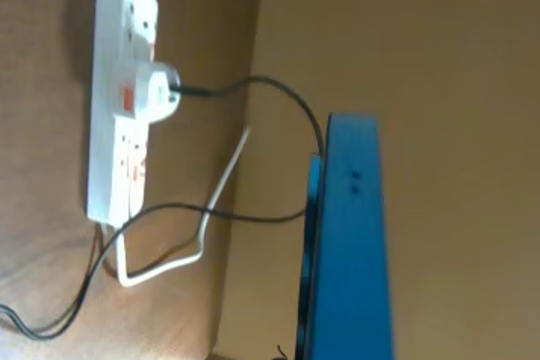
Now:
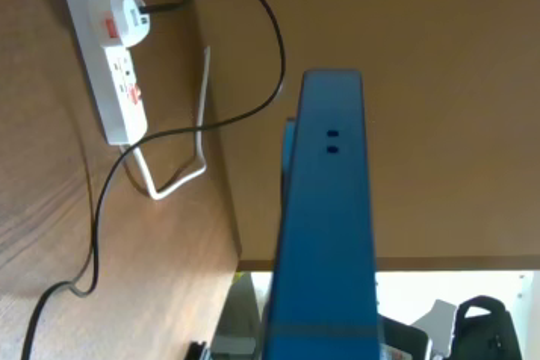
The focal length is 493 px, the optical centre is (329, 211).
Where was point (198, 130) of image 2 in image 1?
[208, 213]
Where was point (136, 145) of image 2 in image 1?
[120, 229]
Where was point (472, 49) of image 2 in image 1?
[522, 214]
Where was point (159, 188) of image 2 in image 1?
[134, 272]
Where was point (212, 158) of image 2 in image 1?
[213, 247]
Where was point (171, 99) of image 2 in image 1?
[188, 173]
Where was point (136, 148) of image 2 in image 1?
[121, 226]
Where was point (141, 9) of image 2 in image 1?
[172, 87]
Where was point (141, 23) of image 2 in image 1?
[167, 101]
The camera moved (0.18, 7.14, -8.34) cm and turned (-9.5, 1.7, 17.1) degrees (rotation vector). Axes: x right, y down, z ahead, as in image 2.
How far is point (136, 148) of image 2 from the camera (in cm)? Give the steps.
In image 1: (121, 226)
Lens distortion: small
With the camera's turn undone = (121, 226) rotated by (9.5, -1.7, -17.1) degrees = (106, 208)
Shift in y = 208 - 148 = 60 px
Pixels from centre = 208 - 211 = -3 px
Depth = (focal length × move down - pixels from centre × move ahead) / shift = (493 × 7.14 - (-3) × (-8.34)) / 60 = (3520.02 - 25.02) / 60 = 3495 / 60 = 58.2 cm
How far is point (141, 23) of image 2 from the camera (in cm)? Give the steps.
In image 1: (167, 101)
Lens distortion: small
With the camera's turn undone = (167, 101) rotated by (9.5, -1.7, -17.1) degrees = (104, 70)
Shift in y = 70 - 23 = 47 px
Pixels from centre = 70 - 211 = -141 px
Depth = (focal length × move down - pixels from centre × move ahead) / shift = (493 × 7.14 - (-141) × (-8.34)) / 47 = (3520.02 - 1175.94) / 47 = 2344.08 / 47 = 49.9 cm
